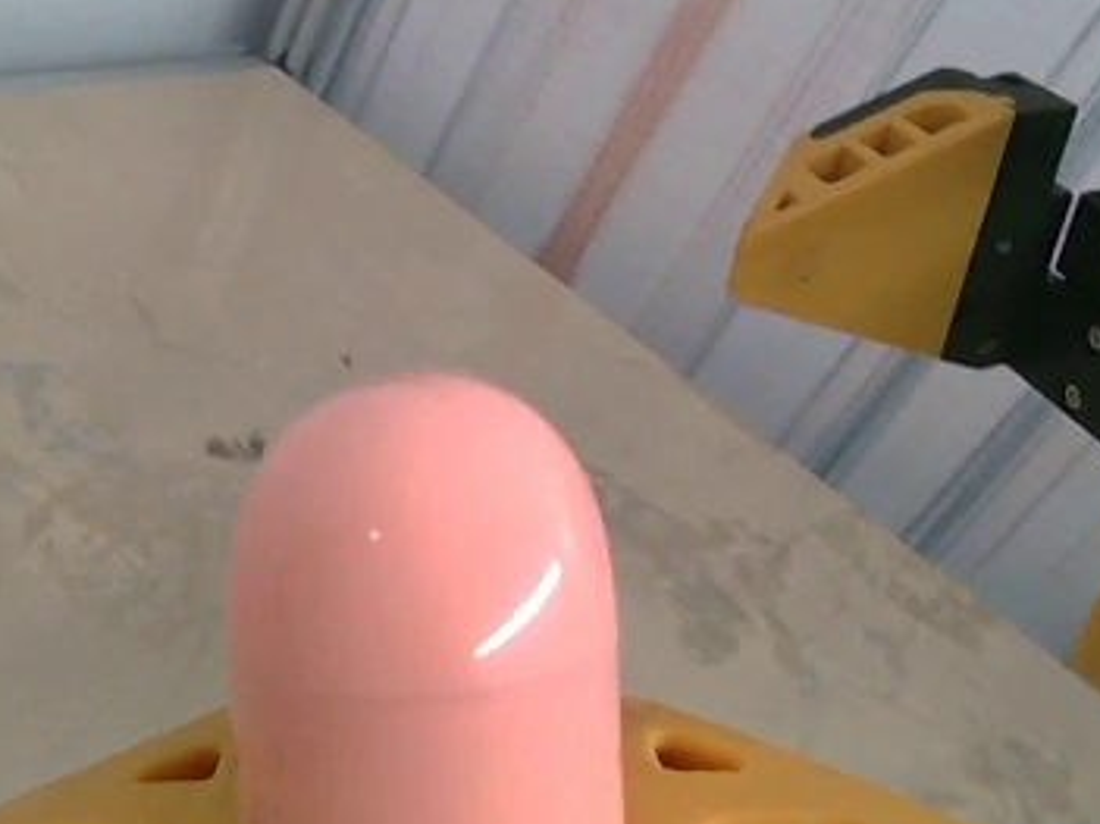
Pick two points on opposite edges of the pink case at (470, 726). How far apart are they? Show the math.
Physical span: about 2.0 cm
Endpoints: (237, 736), (619, 720)
Span in the image = sqrt((619 - 237)^2 + (736 - 720)^2) = 382 px
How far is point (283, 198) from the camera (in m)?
0.710
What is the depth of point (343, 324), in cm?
62.8
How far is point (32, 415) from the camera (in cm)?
47.8
